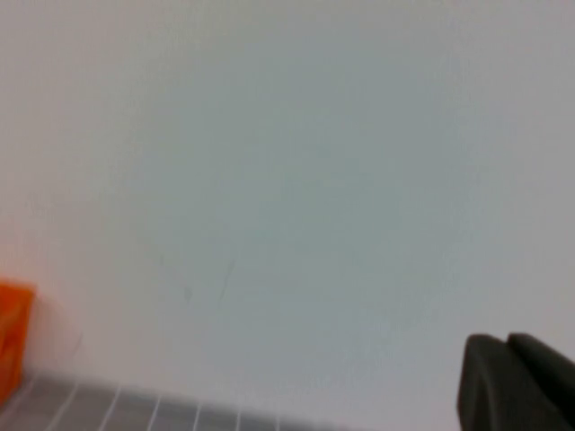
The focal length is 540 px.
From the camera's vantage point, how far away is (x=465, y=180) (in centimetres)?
52.8

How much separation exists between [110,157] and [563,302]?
1.571 feet

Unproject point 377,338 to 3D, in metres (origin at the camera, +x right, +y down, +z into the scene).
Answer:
(0.098, 0.117, 0.582)

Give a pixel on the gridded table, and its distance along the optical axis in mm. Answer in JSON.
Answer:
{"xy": [136, 405], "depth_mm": 606}

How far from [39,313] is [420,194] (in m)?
0.41

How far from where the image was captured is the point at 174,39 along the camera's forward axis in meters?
0.49

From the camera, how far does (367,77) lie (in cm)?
49.9

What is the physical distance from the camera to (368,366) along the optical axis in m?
0.59

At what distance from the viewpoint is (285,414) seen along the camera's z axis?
617mm

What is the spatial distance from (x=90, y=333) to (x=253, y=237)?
20.8 cm

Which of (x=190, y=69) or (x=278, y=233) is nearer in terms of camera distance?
(x=190, y=69)

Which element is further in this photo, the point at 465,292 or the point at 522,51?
the point at 465,292

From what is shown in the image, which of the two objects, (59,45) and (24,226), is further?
(24,226)

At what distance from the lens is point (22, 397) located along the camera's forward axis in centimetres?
57.7

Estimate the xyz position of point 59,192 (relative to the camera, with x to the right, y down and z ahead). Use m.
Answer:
(-0.220, -0.035, 0.534)

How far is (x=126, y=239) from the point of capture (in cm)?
54.7

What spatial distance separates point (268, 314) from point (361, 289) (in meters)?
0.10

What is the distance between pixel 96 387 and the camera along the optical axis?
618mm
